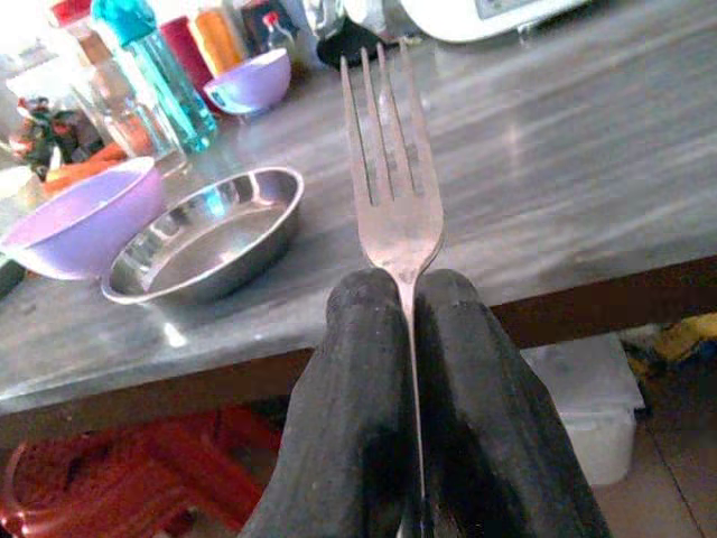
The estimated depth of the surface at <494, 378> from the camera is 62 mm.
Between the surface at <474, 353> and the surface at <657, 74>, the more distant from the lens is the surface at <657, 74>.
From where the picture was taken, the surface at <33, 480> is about 609 mm away.
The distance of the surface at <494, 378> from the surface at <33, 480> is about 768 mm.
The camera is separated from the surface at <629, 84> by 288 mm.
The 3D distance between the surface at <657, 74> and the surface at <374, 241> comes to 276 mm.
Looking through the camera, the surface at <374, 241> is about 113 mm away.
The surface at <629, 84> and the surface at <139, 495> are 693 mm apart.
